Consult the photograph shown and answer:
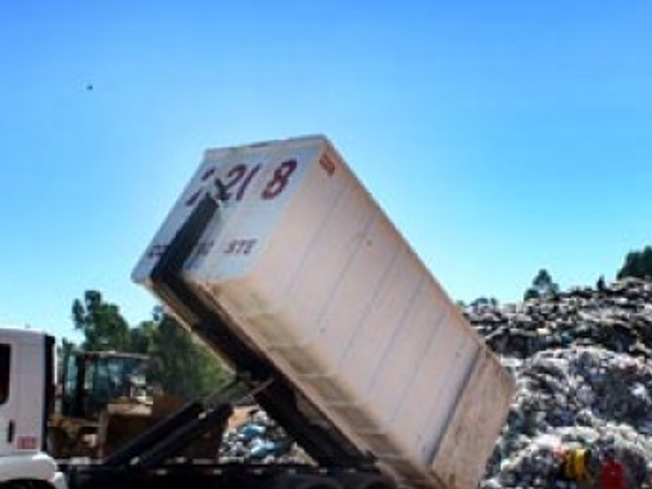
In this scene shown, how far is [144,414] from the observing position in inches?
633

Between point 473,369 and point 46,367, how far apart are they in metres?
4.54

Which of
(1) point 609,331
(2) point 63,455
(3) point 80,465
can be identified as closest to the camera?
(3) point 80,465

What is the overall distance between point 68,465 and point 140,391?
27.6 ft

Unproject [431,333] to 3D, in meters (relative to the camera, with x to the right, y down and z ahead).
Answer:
(1.07, 0.89, 11.22)

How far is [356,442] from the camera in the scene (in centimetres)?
1131

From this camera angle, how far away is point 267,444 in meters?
16.8

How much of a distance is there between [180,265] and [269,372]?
149 centimetres

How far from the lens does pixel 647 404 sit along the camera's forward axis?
53.6 ft

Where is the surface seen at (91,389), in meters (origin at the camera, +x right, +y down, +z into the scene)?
(-3.65, 2.27, 17.49)

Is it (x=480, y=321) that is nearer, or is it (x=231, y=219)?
(x=231, y=219)

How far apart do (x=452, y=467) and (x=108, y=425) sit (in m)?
6.04

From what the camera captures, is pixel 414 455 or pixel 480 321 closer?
pixel 414 455

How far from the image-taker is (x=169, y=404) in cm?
1693

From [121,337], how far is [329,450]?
159 ft

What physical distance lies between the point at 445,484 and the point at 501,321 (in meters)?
11.2

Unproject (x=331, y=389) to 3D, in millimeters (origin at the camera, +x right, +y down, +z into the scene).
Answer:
(54, 1375, 10538)

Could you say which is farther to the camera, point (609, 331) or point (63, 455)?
point (609, 331)

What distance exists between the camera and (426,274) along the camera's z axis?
436 inches

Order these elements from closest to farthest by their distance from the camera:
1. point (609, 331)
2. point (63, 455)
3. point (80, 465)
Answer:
point (80, 465)
point (63, 455)
point (609, 331)

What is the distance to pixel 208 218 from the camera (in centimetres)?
1033

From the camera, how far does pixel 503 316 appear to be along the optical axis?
22.9 m

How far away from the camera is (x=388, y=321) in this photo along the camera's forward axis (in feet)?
35.3
